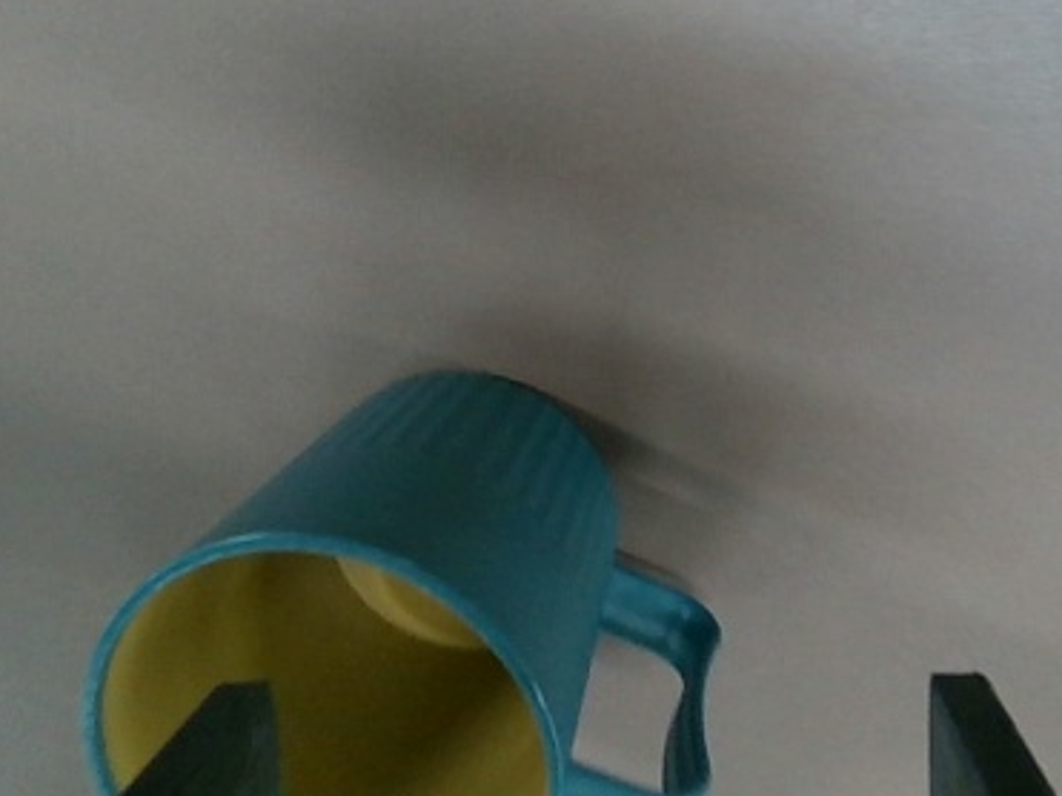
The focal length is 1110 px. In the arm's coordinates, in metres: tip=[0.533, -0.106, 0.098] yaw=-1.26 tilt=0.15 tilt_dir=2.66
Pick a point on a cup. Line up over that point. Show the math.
Cup: at (419, 740)
Where the gripper would land: (671, 455)
Gap right in the picture: about -0.052 m
Gap up in the picture: about -0.055 m
Picture right, in the arm's axes = (cos(yaw), sin(yaw)) = (cos(-1.26), sin(-1.26)) = (0.306, -0.952)
Picture up, in the arm's axes = (-sin(yaw), cos(yaw)) = (0.952, 0.306)
Move = gap right * picture right + gap up * picture up = -0.052 * (0.306, -0.952) + (-0.055) * (0.952, 0.306) = (-0.068, 0.033) m
New position = tip + move = (0.533, -0.106) + (-0.068, 0.033) = (0.465, -0.073) m
Length of the move = sqrt((-0.068)^2 + 0.033^2) = 0.076 m
Lined up before moving (within 0.02 m)? 0.076 >= 0.02, so no
